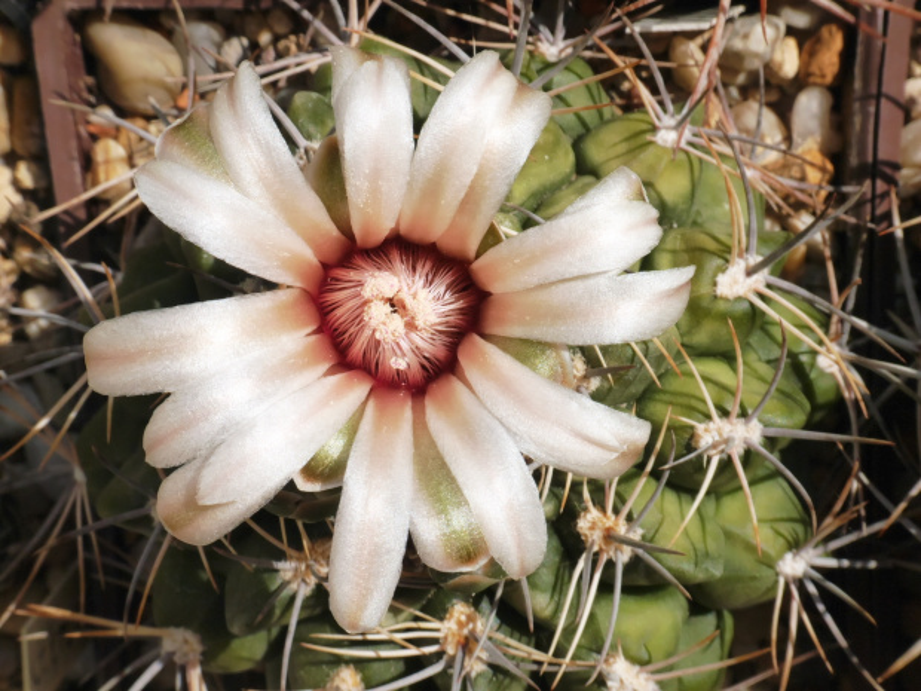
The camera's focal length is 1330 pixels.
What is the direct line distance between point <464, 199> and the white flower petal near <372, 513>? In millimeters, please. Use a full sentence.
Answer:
distance from point <464, 199> to the white flower petal near <372, 513> is roughly 28 millimeters
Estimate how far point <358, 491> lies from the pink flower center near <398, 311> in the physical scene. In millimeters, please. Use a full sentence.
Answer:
The distance of the pink flower center near <398, 311> from point <358, 491> is about 19 millimeters.
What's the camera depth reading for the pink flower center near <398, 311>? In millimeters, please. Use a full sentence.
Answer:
The z-distance from the camera to the pink flower center near <398, 311> is 122 millimeters.
